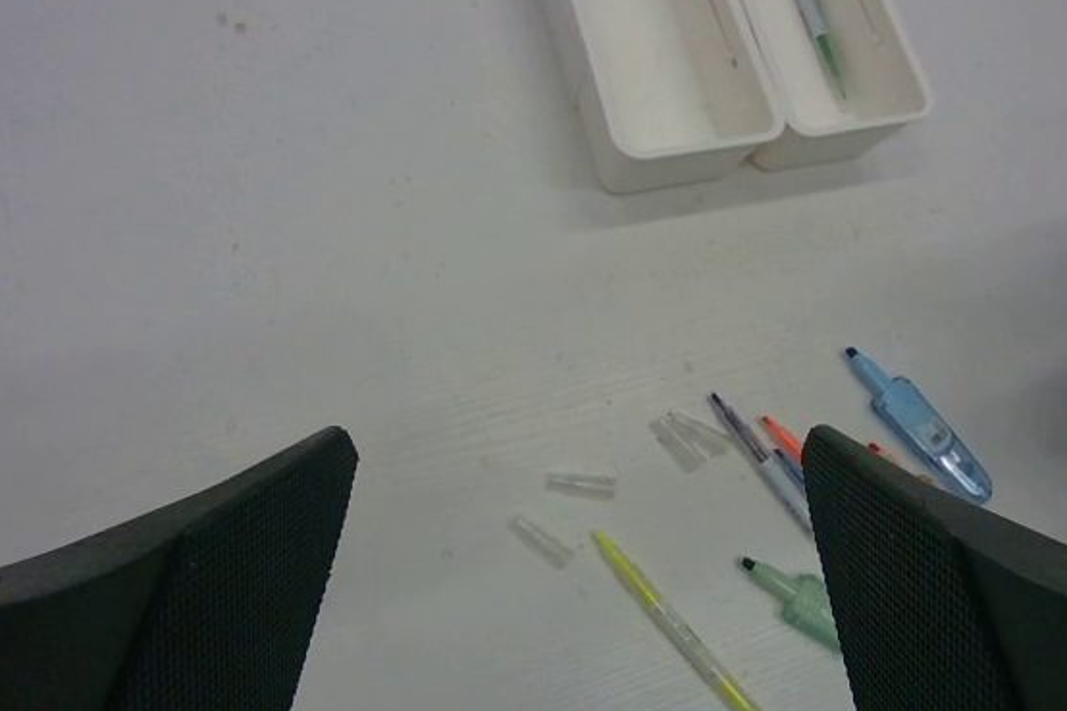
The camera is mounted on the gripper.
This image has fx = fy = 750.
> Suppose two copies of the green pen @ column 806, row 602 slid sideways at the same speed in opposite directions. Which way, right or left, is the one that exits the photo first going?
right
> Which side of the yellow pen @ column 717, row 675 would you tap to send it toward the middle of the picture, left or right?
right
